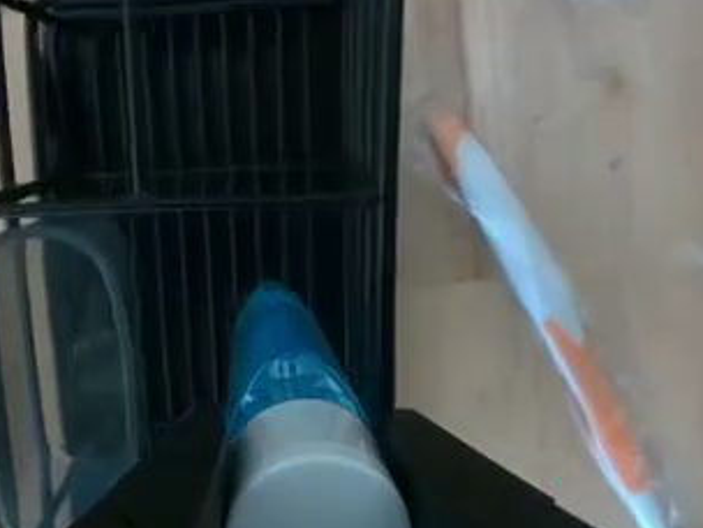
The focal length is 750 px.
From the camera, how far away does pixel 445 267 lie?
202 mm

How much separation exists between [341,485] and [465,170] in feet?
0.422

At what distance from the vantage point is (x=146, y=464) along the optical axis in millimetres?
82

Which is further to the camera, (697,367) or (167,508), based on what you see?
(697,367)

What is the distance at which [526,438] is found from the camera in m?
0.209

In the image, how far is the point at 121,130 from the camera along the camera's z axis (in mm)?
201

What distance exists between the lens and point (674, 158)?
0.644 feet

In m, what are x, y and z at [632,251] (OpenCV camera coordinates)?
(0.068, -0.003, 0.199)

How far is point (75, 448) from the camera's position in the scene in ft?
0.502

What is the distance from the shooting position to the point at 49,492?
0.147m

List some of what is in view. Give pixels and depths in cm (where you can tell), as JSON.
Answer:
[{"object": "white cap", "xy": [304, 462], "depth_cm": 8.0}, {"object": "clear cup", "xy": [45, 385]}]

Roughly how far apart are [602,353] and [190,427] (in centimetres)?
13.7

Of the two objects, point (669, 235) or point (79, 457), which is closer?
point (79, 457)

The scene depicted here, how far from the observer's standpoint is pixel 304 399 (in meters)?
0.097

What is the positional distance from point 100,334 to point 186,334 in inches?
2.00

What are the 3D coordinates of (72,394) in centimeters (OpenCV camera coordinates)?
(-6.0, 2.8, 15.3)

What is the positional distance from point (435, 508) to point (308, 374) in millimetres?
33
